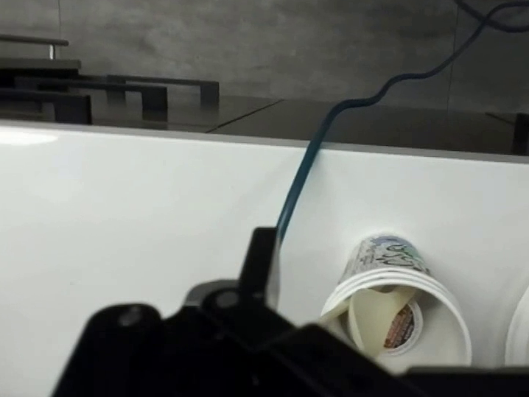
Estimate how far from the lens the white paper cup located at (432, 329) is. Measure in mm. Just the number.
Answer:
352
